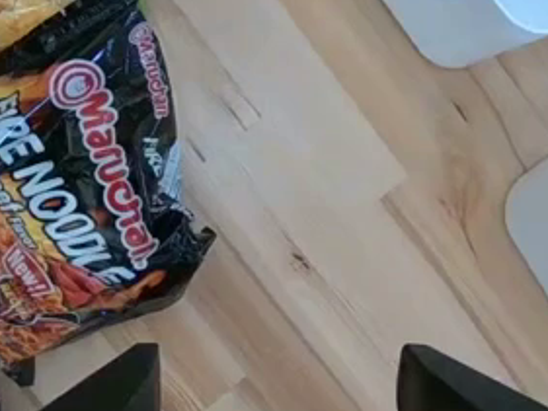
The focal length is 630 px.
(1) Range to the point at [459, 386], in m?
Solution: 0.087
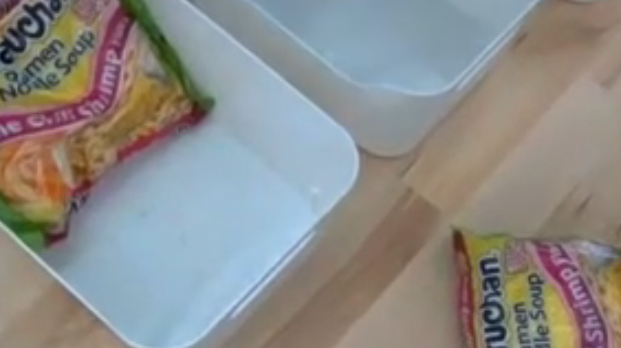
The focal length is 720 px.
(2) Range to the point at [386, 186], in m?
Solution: 0.425
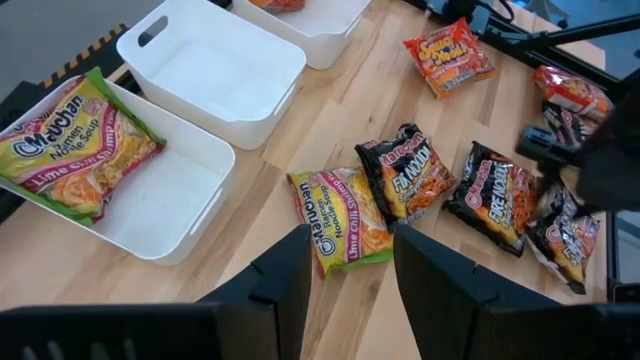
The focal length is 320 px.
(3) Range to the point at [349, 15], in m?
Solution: 0.605
